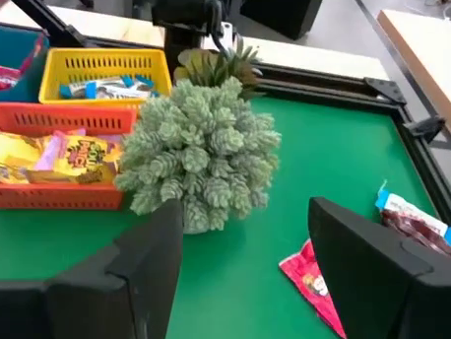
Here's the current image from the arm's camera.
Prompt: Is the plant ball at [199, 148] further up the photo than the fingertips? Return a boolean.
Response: true

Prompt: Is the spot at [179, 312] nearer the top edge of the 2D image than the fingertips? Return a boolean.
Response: false

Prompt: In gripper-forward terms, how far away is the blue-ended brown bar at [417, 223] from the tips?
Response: 21.6 cm

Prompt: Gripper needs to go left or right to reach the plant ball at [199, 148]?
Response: left

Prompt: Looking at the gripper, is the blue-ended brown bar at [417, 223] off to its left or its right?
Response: right

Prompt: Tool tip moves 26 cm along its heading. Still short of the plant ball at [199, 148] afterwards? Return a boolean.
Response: false

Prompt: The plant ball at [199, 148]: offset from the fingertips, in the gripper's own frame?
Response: left by 2.2 cm; down by 2.2 cm; forward by 14.1 cm

